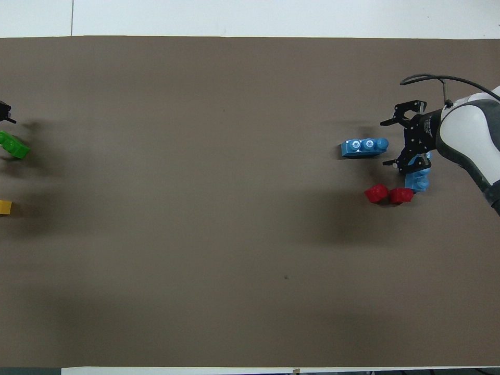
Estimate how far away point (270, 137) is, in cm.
87.6
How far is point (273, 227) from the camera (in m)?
0.849
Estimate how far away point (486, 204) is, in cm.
84.8
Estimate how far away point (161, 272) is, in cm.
83.9
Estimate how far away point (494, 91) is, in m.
0.580
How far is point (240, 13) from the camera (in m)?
0.914
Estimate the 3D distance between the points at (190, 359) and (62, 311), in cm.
31.4
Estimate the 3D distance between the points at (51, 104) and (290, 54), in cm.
60.5
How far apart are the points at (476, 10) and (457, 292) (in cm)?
71.2
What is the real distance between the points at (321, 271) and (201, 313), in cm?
29.6
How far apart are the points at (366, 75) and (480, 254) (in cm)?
50.5
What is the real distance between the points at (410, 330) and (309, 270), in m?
0.263
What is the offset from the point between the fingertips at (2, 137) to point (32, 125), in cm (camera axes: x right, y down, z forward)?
5.7, -3.2, 2.6
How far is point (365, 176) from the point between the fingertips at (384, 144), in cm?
8.7
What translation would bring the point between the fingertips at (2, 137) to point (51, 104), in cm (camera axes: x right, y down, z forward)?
10.3, -8.5, 2.9
